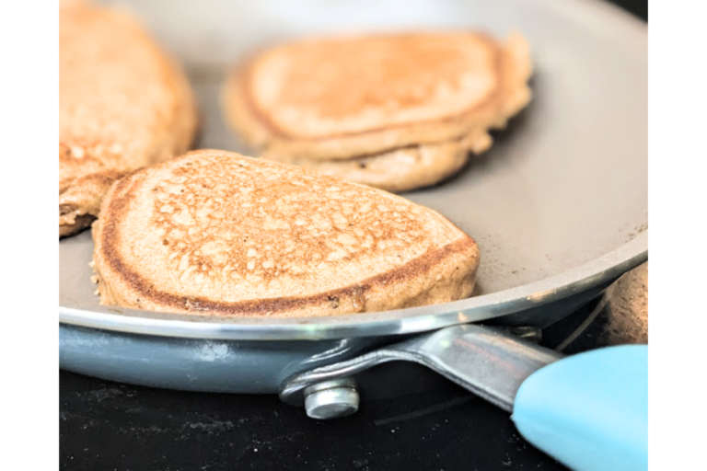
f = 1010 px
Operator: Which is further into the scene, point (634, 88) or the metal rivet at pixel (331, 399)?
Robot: Point (634, 88) is further away.
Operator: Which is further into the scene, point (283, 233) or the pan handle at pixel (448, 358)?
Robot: Point (283, 233) is further away.
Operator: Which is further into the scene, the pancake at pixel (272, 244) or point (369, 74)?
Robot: Point (369, 74) is further away.
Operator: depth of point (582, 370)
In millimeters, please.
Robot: Estimated at 225 mm.
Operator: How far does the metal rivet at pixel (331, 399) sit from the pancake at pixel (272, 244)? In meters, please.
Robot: Somewhere around 0.047 m.
